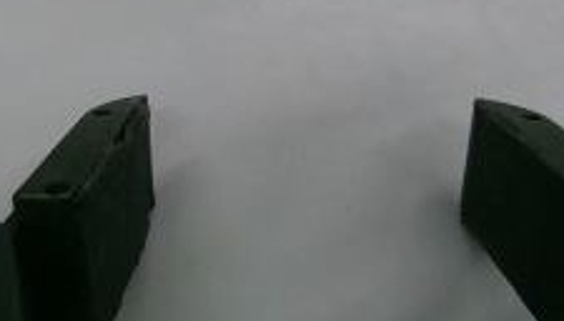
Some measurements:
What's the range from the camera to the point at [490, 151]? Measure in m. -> ~0.122 m
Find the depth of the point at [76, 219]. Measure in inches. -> ~2.8 in
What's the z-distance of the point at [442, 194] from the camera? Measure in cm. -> ~16.3 cm
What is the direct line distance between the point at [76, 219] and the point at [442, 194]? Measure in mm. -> ~118 mm
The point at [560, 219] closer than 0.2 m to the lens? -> yes
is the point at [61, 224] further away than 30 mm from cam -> yes
